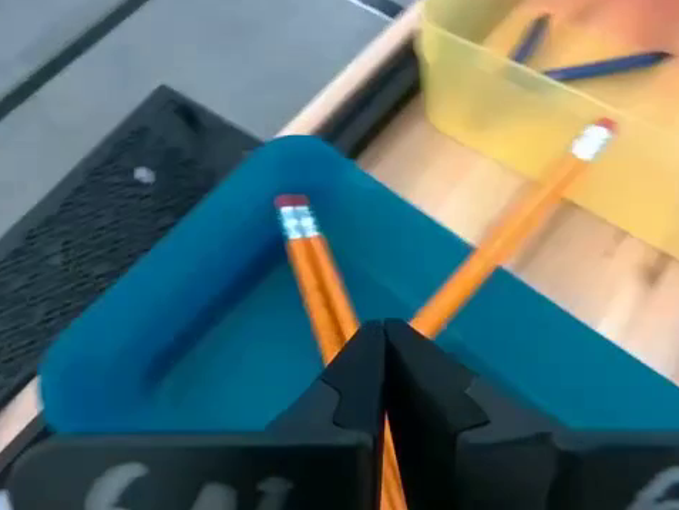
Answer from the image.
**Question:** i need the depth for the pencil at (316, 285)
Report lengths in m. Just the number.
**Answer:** 0.182

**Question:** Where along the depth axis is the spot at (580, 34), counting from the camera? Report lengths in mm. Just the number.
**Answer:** 262

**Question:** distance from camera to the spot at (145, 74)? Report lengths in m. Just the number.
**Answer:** 1.370

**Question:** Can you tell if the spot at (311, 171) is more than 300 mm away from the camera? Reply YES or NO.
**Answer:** NO

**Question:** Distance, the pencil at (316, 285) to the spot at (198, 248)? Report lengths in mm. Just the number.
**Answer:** 47

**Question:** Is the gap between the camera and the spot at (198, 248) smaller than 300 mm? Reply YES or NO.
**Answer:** YES

